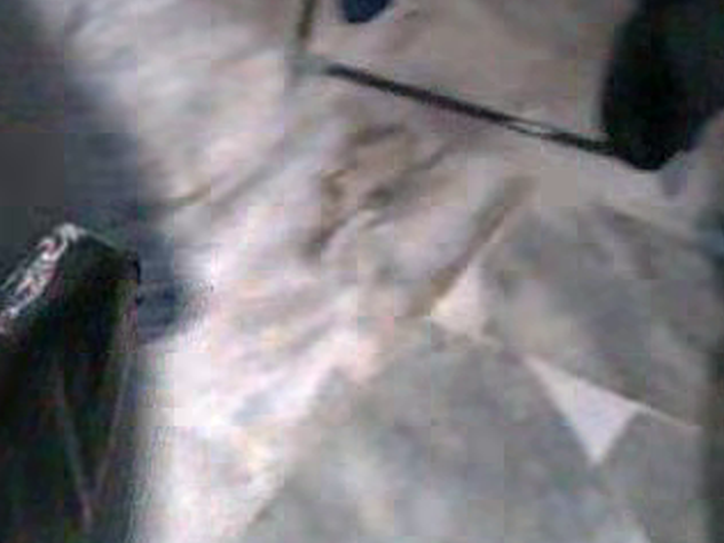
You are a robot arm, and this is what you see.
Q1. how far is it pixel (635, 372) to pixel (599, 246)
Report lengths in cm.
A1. approximately 18.2cm

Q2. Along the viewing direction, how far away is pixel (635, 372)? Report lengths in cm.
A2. approximately 101.1cm

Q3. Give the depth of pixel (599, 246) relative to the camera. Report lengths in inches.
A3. approximately 44.4in

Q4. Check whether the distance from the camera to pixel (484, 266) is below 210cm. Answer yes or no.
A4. yes

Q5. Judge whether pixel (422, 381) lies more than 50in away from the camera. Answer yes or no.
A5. no

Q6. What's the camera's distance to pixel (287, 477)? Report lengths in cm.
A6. approximately 85.8cm

